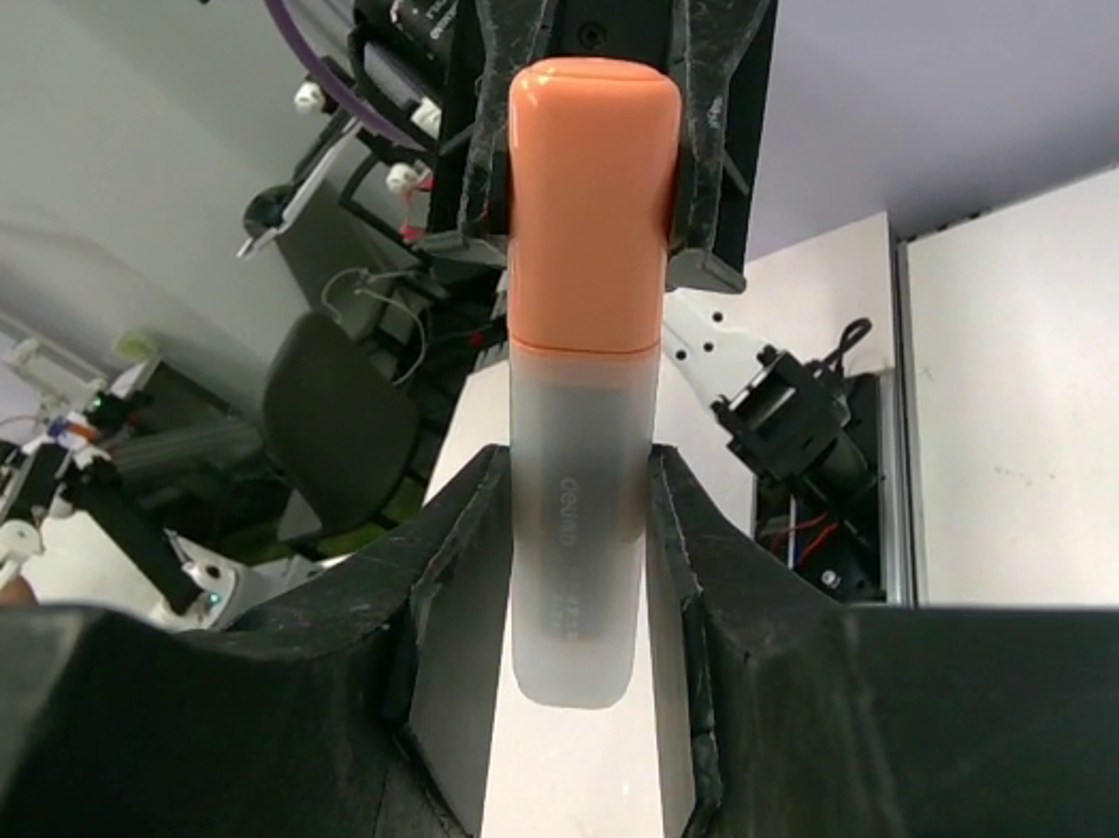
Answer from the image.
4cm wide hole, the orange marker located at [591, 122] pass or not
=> yep
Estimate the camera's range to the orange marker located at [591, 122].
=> 11.8cm
